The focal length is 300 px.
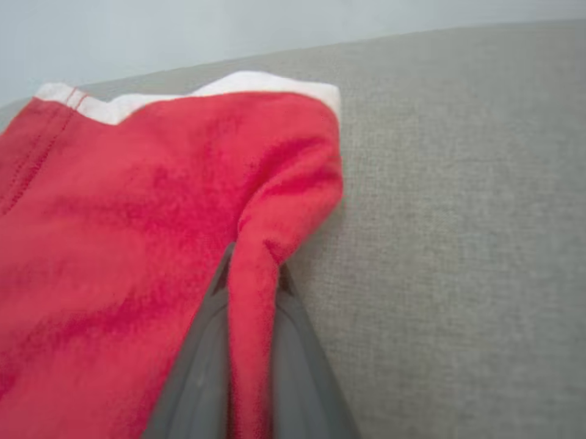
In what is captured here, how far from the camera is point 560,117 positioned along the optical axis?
0.160 meters

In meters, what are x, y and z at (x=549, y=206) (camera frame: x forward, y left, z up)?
(0.124, -0.098, 0.005)

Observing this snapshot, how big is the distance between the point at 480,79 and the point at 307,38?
0.309 m

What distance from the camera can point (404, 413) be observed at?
86mm

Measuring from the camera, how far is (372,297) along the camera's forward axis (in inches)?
4.34

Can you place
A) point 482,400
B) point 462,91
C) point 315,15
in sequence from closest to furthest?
point 482,400 → point 462,91 → point 315,15

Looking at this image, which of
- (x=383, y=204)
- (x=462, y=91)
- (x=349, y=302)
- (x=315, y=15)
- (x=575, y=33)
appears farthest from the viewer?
(x=315, y=15)

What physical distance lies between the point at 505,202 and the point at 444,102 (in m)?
0.084

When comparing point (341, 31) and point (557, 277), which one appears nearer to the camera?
point (557, 277)

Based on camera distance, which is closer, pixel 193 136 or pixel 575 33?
pixel 193 136

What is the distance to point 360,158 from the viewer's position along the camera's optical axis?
0.536ft

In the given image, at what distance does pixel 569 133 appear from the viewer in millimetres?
151

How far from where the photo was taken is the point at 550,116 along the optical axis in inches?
6.37

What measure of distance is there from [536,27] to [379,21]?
0.707 ft

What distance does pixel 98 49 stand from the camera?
494 millimetres

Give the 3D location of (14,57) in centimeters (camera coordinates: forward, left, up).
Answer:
(52.0, 51.9, 30.8)

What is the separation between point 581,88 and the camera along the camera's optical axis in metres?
0.177

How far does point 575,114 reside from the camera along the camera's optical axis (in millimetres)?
159

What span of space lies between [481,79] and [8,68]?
0.777 m

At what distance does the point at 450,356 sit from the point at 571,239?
0.064 m

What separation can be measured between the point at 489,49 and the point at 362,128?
130 millimetres

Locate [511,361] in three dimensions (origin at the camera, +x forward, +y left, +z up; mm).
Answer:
(91, -64, -42)

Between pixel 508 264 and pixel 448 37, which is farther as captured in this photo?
pixel 448 37
